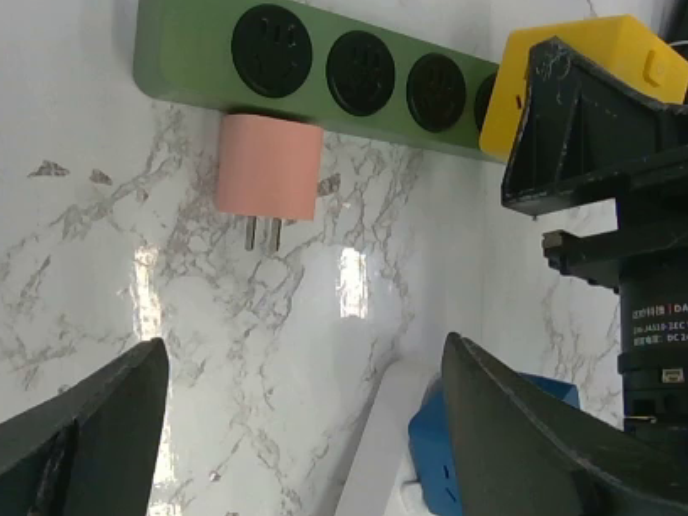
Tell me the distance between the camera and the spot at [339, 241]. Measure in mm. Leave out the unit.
336

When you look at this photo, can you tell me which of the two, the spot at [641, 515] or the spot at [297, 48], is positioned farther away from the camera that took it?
spot at [297, 48]

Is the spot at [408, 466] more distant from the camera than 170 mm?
yep

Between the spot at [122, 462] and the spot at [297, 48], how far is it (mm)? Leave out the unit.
204

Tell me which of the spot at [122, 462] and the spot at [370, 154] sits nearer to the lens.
spot at [122, 462]

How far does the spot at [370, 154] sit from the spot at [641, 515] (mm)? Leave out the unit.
289

